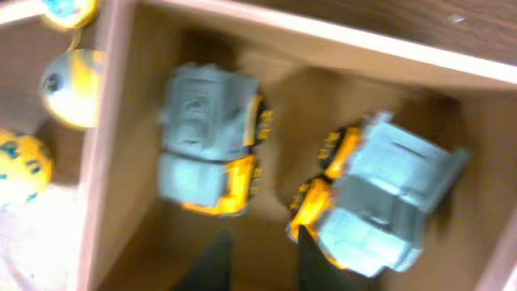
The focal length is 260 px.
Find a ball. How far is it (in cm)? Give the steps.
Position in the image: (26, 158)
Edges: (26, 134), (26, 201)
Size in pixels = 201 - 134 = 67 px
Actual size ~ 5.7 cm
Depth = focal length * actual size / size in pixels = 260 * 5.7 / 67 = 22.1 cm
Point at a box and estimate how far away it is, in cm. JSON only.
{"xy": [333, 89], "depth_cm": 19.4}
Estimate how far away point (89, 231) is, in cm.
13.6
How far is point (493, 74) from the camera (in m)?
0.094
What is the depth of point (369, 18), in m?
0.184
